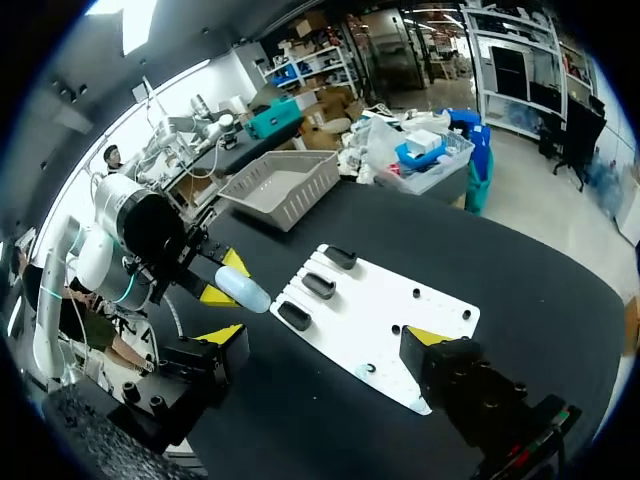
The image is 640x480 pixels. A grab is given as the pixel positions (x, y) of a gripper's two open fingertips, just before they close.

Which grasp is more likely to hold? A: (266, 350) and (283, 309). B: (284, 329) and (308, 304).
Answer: B

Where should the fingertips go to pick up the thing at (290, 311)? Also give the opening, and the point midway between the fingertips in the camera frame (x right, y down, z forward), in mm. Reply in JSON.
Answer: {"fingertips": [[289, 331], [308, 306]], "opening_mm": 50, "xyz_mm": [-39, 104, 310]}

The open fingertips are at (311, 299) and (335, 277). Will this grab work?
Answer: Yes

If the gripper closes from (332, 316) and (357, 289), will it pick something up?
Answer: No

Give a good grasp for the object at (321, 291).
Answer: [[312, 301], [334, 275]]

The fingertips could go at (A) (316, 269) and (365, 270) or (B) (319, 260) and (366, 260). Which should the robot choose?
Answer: B

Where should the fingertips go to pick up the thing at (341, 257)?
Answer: [[334, 271], [349, 251]]

